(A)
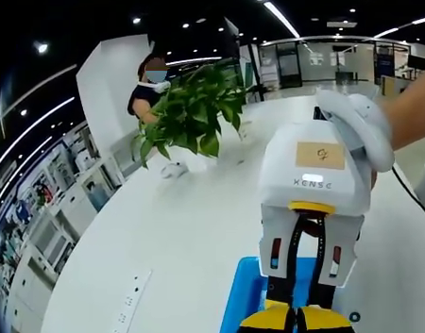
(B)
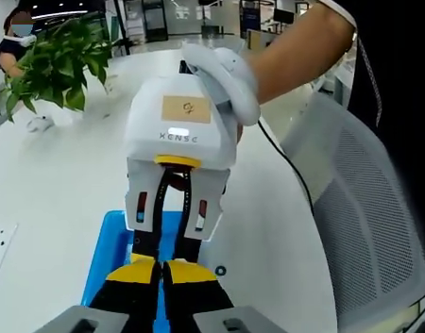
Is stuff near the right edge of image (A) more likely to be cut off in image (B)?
no
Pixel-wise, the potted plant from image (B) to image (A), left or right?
right
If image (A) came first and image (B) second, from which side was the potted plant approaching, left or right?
right
